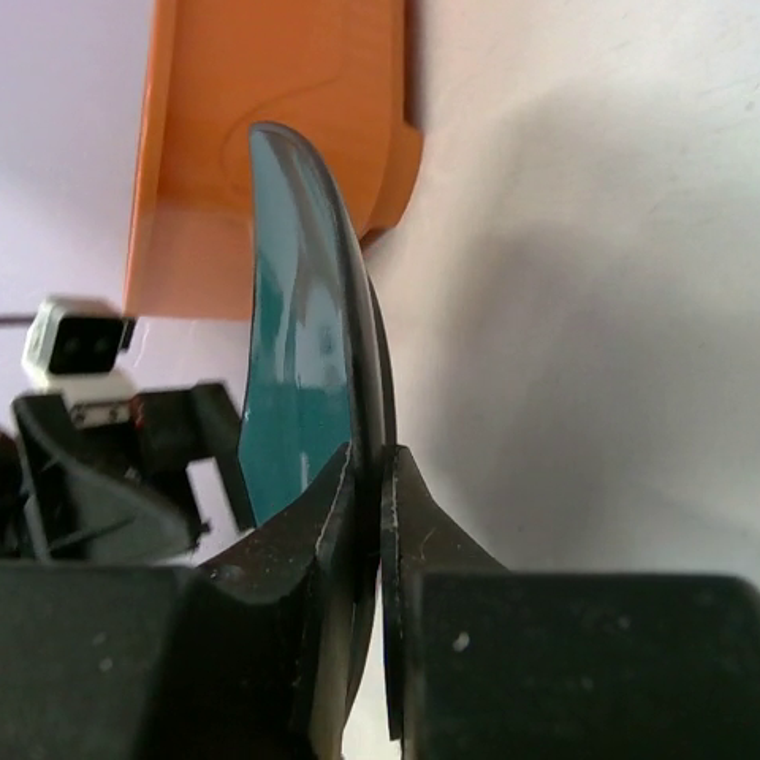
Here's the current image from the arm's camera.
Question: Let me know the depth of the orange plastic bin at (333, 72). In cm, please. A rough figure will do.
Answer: 38

